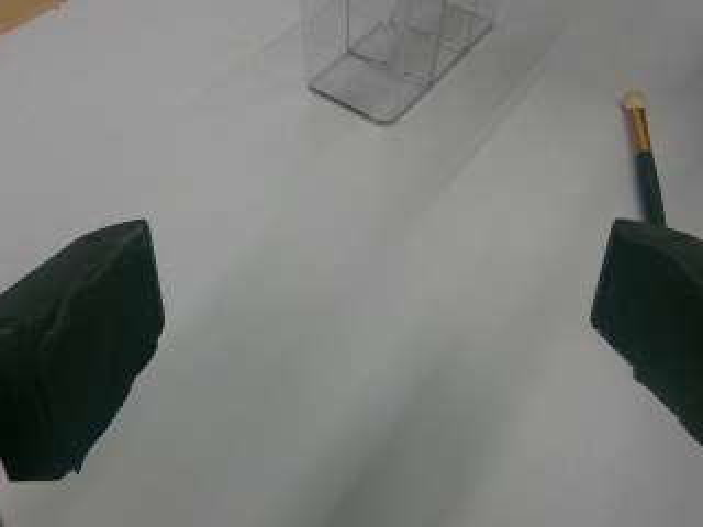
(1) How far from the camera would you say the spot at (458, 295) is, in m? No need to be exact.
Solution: 0.20m
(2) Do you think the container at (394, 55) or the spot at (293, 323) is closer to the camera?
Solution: The spot at (293, 323)
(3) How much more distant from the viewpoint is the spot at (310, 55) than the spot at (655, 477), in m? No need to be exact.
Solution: 0.09m
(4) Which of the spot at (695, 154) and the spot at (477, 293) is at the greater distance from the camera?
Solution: The spot at (695, 154)
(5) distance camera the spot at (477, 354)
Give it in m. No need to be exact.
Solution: 0.19m
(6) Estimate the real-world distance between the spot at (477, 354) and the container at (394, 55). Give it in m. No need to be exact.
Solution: 0.14m
